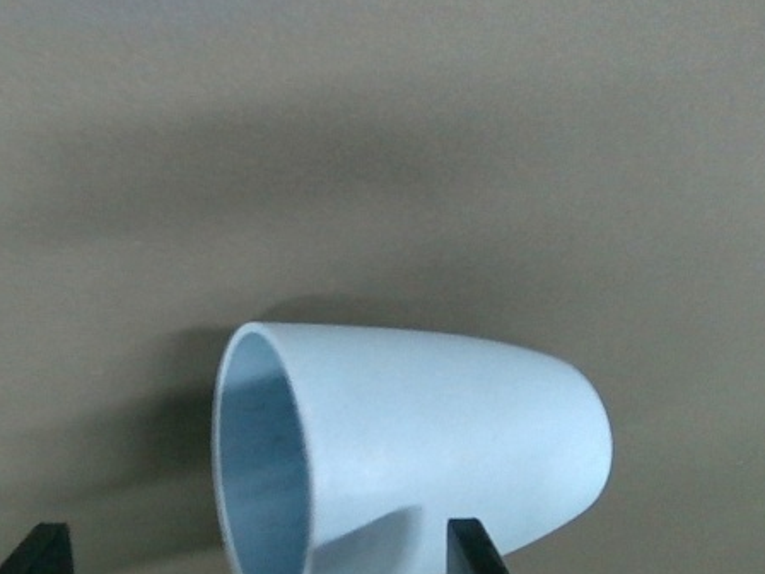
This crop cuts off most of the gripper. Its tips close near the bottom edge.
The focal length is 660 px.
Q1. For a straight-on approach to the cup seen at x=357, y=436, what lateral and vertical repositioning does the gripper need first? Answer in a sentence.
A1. Move the gripper 0.9 in right and 1.4 in up.

